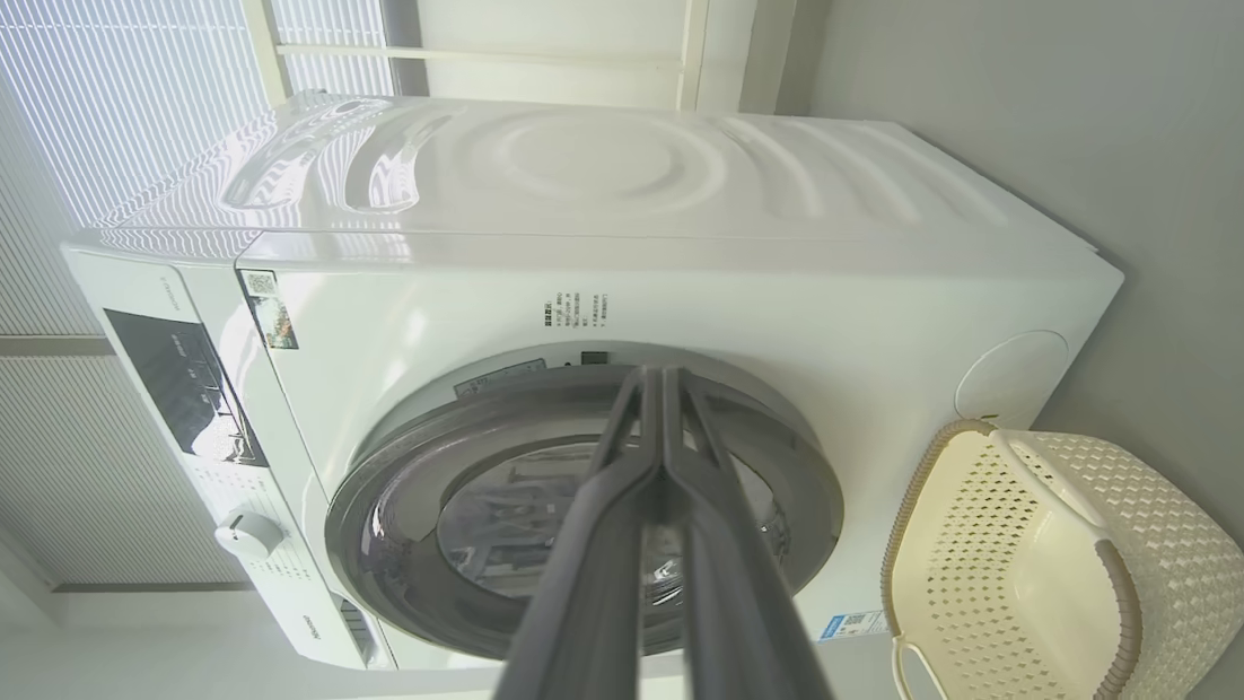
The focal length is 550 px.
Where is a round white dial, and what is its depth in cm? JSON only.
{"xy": [247, 534], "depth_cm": 52.5}
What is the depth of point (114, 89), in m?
1.22
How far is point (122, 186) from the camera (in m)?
1.33
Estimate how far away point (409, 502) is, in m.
0.48
